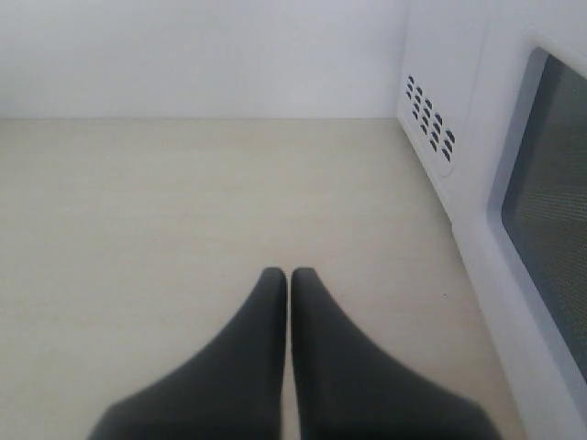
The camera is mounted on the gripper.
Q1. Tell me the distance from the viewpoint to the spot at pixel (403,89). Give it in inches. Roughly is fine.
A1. 23

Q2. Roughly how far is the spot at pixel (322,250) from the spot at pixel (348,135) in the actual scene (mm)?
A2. 232

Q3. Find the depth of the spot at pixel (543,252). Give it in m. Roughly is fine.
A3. 0.28

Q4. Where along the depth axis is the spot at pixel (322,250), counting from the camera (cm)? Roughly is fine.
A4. 39

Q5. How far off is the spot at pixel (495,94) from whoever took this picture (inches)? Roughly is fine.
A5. 13

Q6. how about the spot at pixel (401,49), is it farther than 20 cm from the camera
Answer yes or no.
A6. Yes

